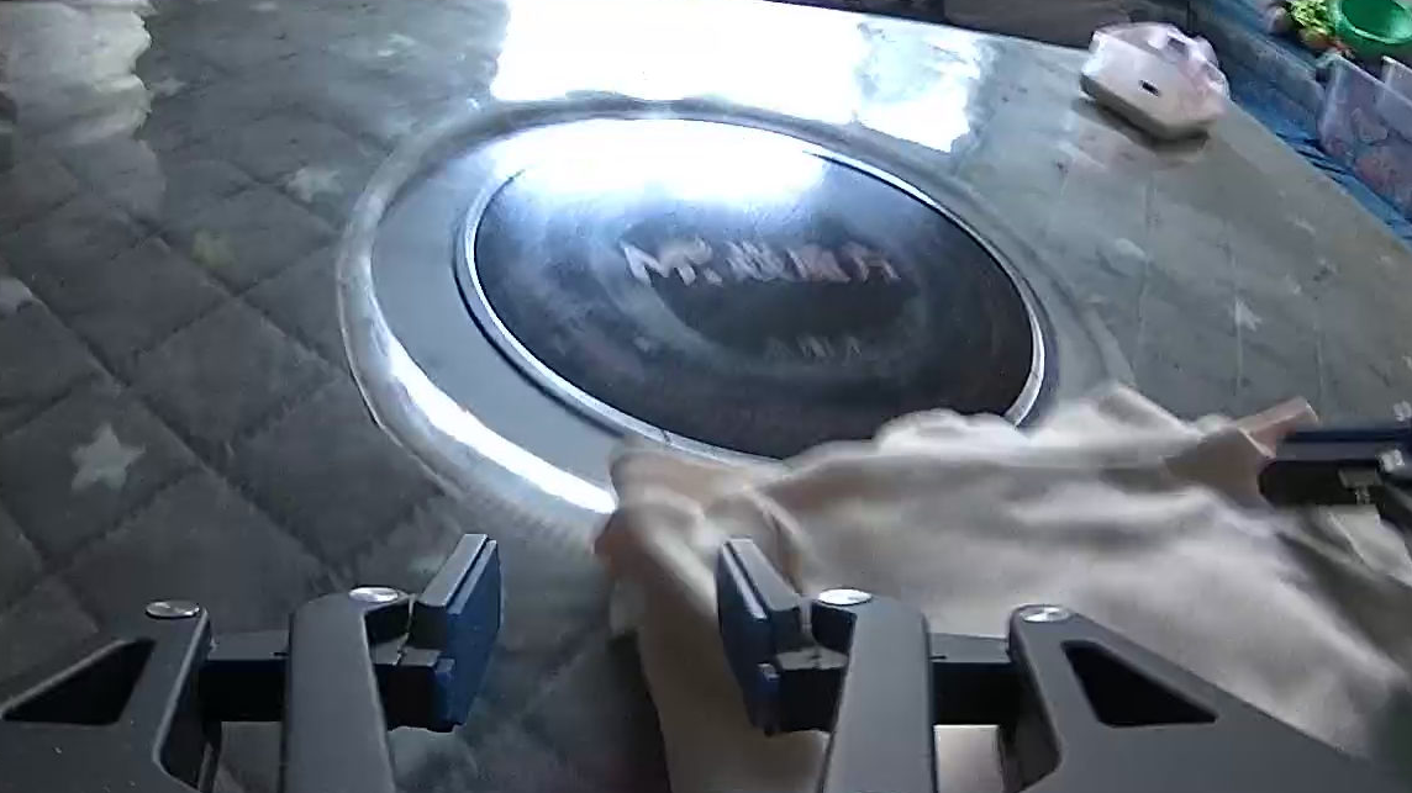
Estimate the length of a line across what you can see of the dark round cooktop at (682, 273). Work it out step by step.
Physical size: about 23.0 cm
Edges: (468, 220), (1043, 363)
Apparent size = sqrt((1043 - 468)^2 + (363 - 220)^2) = 593 px
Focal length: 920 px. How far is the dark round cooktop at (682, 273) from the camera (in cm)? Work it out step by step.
Depth = focal length * physical size / apparent size = 920 * 23.0 / 593 = 35.7 cm
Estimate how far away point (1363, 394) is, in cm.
34.0
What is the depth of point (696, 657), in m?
0.176
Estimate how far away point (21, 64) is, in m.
0.430
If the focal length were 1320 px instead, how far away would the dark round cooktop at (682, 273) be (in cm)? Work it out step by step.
Depth = focal length * physical size / apparent size = 1320 * 23.0 / 593 = 51.2 cm
